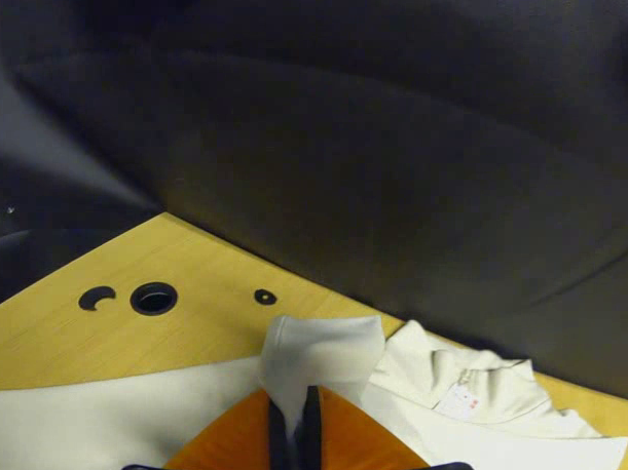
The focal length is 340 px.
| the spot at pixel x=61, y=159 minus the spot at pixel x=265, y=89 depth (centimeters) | 15 |
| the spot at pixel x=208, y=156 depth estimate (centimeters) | 30 |
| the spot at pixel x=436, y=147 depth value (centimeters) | 18 |
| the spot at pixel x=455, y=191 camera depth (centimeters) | 20 |
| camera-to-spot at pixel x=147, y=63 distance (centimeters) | 22 |
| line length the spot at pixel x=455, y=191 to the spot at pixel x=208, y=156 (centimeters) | 22 |
